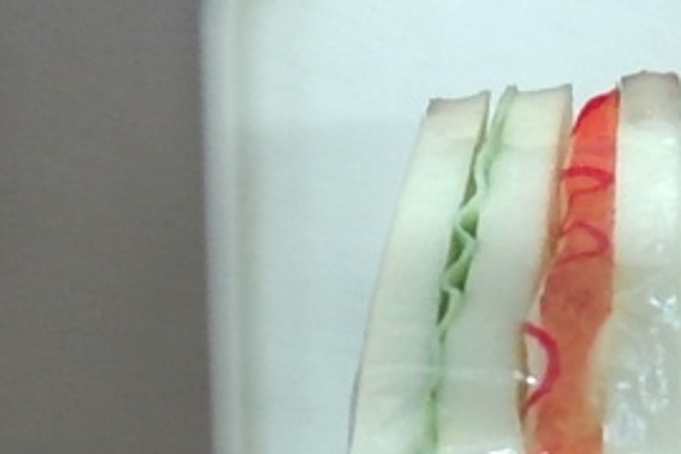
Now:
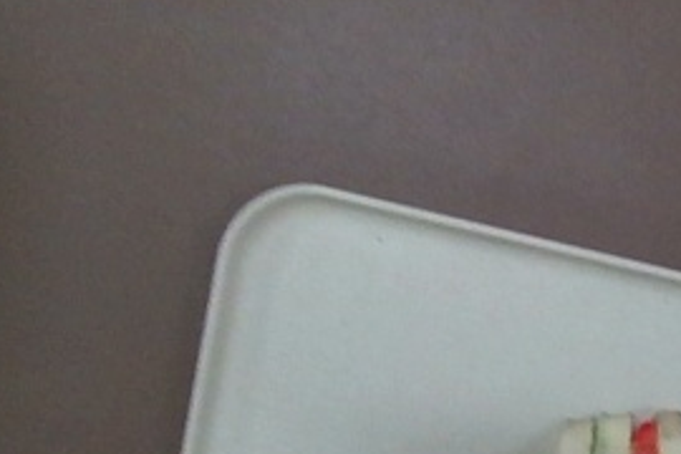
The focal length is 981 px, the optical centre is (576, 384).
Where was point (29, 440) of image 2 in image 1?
[29, 344]
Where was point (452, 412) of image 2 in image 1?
hidden
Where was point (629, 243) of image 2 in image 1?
out of view
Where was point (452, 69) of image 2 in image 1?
out of view
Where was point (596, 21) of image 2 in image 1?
out of view
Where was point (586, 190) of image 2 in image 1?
out of view
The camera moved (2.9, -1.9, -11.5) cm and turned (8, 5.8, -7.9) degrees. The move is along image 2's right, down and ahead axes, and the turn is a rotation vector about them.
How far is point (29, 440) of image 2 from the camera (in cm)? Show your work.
Same point in image 1: (29, 344)
Lens distortion: small
Without the rotation = (29, 344) rotated by (-8, -5.8, 7.9) degrees = (-106, 396)
Shift in x = -106 - 29 = -135 px
Pixels from centre = -106 - 576 = -682 px
Depth = (focal length * move right - pixels from centre * move ahead) / shift = (981 * 2.9 - (-682) * (-11.5)) / (-135) = (2844.9 - 7843) / (-135) = -4998.1 / (-135) = 37.0 cm
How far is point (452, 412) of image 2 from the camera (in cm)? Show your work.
Same point in image 1: hidden, so can't triangulate
Estimated depth: about 37.7 cm
